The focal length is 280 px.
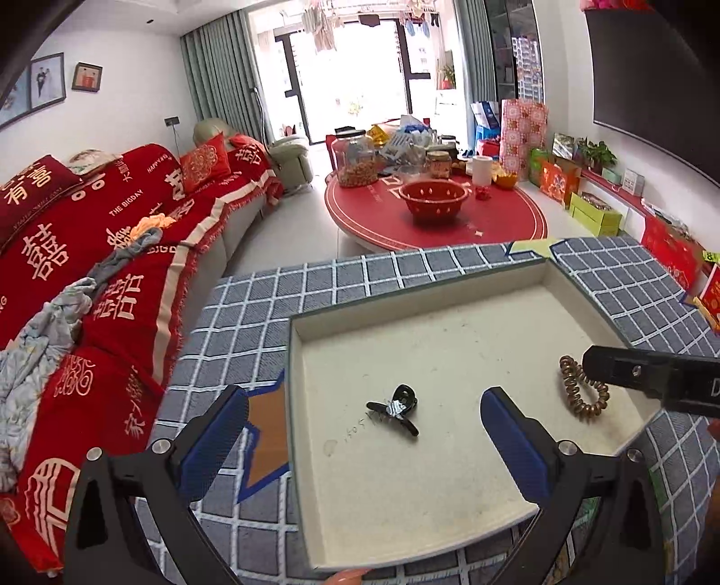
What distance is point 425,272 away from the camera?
331mm

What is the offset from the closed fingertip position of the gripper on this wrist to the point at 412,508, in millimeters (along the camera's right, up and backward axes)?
(32, -96, -14)

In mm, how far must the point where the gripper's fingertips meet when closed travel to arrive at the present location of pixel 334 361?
120

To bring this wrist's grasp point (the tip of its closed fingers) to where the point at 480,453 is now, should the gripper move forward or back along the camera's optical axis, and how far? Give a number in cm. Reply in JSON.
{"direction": "forward", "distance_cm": 3.3}

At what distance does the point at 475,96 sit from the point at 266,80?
97.31 inches

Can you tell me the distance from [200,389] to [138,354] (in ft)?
1.926

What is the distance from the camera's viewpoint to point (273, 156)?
6.297 ft

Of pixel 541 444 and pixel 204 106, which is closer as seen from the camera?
pixel 541 444

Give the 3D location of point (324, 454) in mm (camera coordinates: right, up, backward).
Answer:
(-29, -108, -183)

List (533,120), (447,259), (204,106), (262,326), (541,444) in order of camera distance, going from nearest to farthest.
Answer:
(541,444) → (262,326) → (447,259) → (533,120) → (204,106)

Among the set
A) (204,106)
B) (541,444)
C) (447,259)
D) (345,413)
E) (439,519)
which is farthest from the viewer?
(204,106)

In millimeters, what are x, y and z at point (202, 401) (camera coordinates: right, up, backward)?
(-159, -92, -232)

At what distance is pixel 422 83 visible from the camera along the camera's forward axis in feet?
10.800

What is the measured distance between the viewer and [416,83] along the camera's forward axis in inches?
130.18

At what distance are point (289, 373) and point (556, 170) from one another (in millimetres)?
2339

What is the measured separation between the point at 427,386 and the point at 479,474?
83 mm

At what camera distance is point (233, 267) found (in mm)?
1532

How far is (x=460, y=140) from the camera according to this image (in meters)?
3.036

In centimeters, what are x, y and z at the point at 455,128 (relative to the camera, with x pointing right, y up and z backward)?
(128.4, 249.1, -313.1)

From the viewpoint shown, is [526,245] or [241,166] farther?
[241,166]

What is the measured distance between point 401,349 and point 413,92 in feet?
15.647

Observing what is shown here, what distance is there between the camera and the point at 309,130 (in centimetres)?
374.6

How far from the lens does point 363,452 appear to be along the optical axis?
181mm

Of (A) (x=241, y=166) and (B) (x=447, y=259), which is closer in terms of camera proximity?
(B) (x=447, y=259)

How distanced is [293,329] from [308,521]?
0.165 metres

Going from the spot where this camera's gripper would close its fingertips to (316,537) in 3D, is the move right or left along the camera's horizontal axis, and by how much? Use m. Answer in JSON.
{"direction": "left", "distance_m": 0.029}

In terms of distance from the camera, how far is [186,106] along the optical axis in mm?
1939
